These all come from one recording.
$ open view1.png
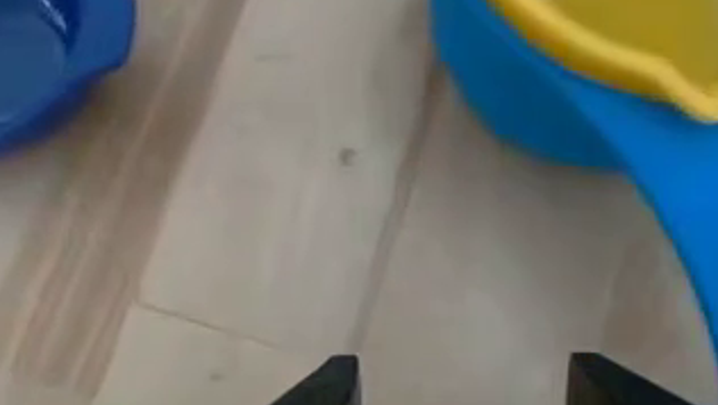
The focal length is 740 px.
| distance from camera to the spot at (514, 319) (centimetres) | 15 |
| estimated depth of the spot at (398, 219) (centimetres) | 15 |
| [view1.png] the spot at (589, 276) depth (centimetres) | 15 |
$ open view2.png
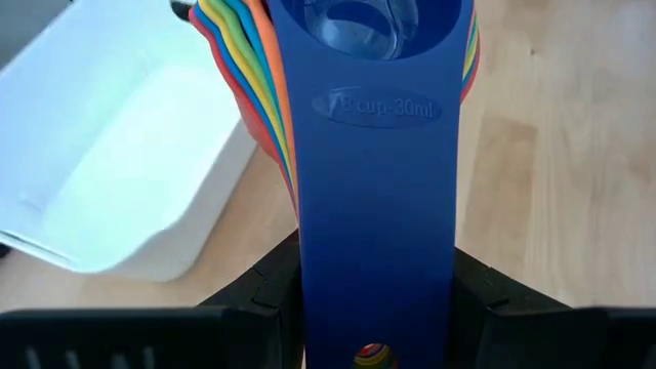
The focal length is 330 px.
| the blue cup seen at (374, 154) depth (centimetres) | 7 |
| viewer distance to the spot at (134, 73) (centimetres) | 29 |
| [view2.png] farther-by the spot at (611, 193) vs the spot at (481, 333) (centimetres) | 20 |
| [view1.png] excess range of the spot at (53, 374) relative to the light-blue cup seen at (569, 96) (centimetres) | 4 |
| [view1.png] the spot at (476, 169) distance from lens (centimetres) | 15 |
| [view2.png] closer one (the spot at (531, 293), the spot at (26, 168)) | spot at (531, 293) |
